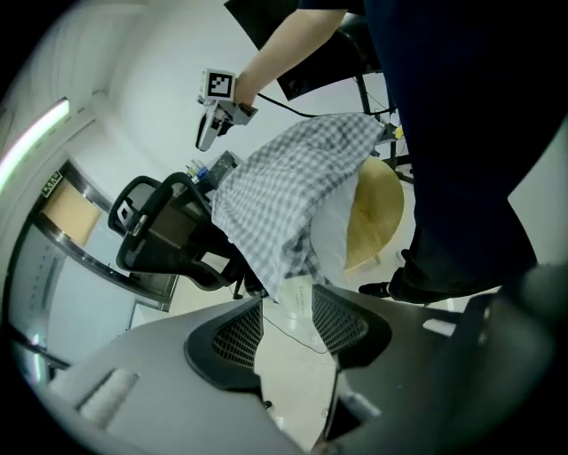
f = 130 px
depth from camera for point [406, 208]
0.954 m.
Is point [172, 195] or is point [164, 250] the farther one from the camera?
Point [164, 250].
Under 2.3 m from the camera, point [213, 179]?
Yes.
What distance separates point [199, 284] from the camera?
0.725 m.
Work out which of point [259, 130] and point [253, 151] is closer to the camera.
Point [259, 130].
Please determine how far apart point [199, 284] and point [259, 130] are.
1.398 m.
